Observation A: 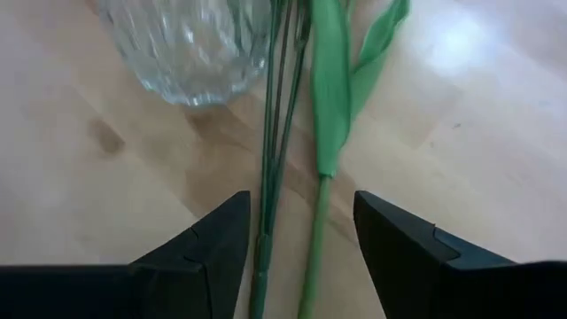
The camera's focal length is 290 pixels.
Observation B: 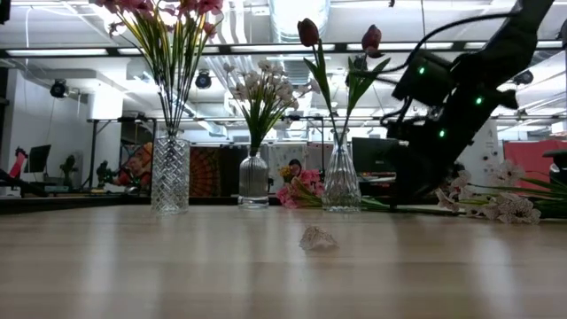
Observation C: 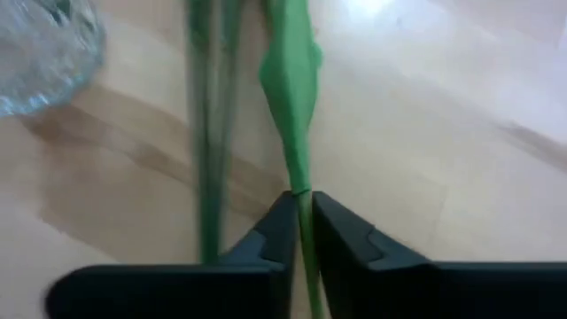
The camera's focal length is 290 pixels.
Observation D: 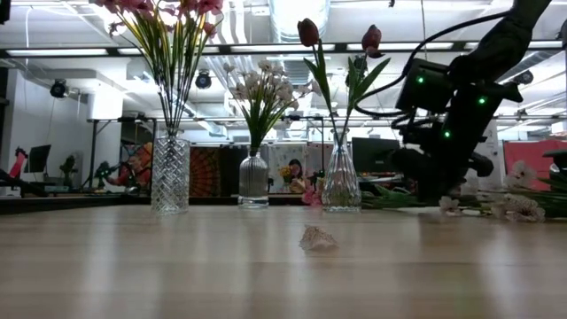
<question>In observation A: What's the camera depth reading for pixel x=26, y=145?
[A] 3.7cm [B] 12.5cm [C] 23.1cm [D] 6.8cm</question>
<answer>[B]</answer>
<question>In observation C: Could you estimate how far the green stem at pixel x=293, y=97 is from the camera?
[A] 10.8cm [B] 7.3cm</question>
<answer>[A]</answer>
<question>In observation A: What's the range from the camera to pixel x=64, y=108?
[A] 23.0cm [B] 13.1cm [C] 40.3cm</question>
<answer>[B]</answer>
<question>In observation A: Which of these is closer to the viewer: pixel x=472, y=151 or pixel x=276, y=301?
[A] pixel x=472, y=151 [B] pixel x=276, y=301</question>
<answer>[B]</answer>
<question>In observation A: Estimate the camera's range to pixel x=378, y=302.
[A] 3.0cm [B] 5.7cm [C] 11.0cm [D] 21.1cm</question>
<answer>[C]</answer>
